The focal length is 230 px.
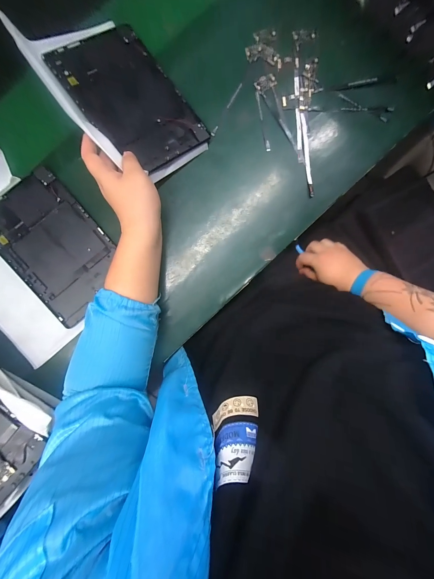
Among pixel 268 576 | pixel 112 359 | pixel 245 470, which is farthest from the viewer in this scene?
pixel 112 359

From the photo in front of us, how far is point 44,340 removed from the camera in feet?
1.282

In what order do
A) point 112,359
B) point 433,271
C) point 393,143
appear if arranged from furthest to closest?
point 433,271
point 393,143
point 112,359

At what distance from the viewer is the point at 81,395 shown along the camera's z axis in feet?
1.000

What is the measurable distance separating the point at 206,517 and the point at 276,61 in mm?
612

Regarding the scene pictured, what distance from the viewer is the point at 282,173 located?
0.417 m

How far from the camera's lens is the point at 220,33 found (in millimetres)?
396

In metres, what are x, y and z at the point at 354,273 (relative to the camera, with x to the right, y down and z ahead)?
(0.266, -0.032, 0.449)

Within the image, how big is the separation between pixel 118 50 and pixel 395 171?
2.604 ft

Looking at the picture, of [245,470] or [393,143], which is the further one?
[393,143]

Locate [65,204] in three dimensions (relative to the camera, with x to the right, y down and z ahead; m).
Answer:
(-0.254, -0.142, 0.388)

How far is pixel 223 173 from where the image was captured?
410mm

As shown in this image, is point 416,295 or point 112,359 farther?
point 416,295

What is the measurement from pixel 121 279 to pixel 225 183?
0.247 m

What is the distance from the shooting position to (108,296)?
1.096ft

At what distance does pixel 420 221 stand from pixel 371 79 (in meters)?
0.528

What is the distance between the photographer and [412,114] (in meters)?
0.415

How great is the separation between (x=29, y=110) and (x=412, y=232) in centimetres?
107.3

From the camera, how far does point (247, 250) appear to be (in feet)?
1.354

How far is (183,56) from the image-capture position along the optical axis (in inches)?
15.42

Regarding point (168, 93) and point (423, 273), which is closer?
point (168, 93)

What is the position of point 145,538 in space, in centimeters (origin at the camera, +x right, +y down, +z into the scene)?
(-4.5, 15.8, 14.7)

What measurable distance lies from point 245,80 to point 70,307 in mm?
499
